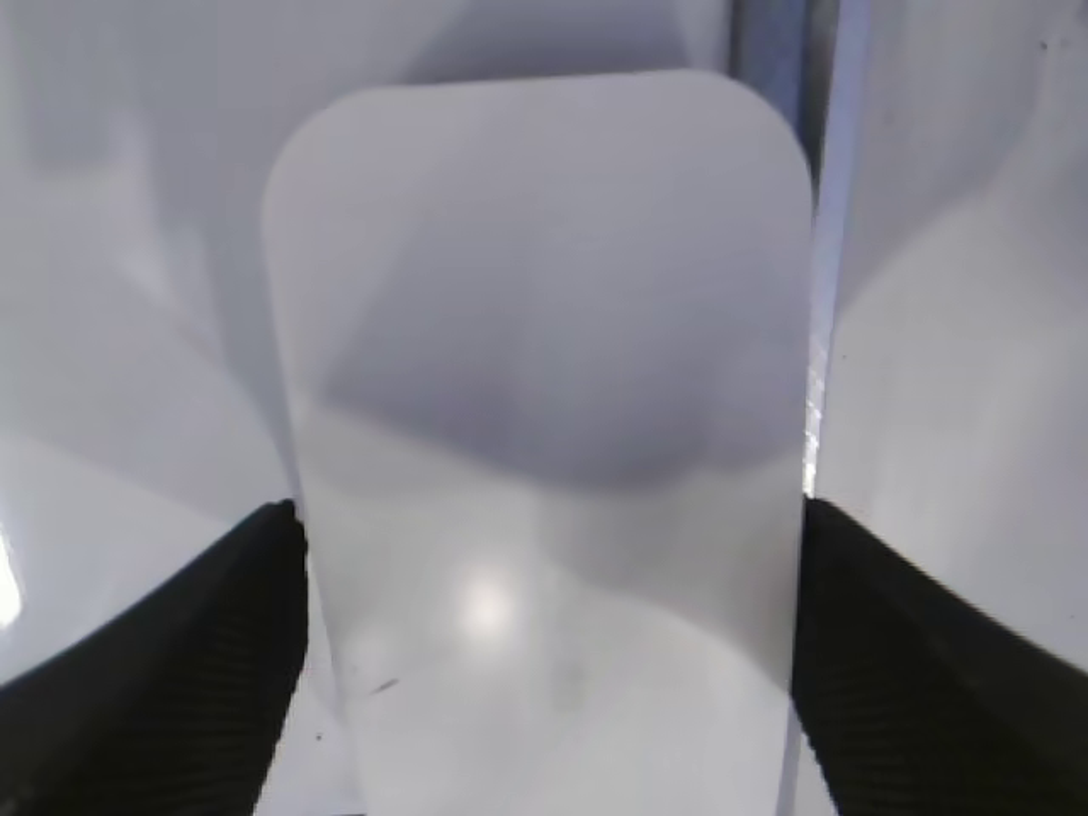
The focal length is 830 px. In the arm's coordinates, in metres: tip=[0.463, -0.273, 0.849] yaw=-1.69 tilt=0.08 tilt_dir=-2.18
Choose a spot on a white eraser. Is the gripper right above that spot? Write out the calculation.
White eraser: at (544, 427)
Where the gripper would land: (539, 552)
Gap right in the image ~ 0.000 m
Gap up in the image ~ 0.027 m
Image right, in the arm's axes = (cos(yaw), sin(yaw)) = (cos(-1.69), sin(-1.69)) = (-0.119, -0.993)
Image up, in the arm's axes = (-sin(yaw), cos(yaw)) = (0.993, -0.119)
Move = gap right * image right + gap up * image up = 0.000 * (-0.119, -0.993) + 0.027 * (0.993, -0.119) = (0.027, -0.003) m
Target = tip + move = (0.463, -0.273) + (0.027, -0.003) = (0.490, -0.276) m
Distance to move = sqrt(0.027**2 + (-0.003)**2) = 0.027 m
Lined up (within 0.02 m)? 0.027 >= 0.02, so no
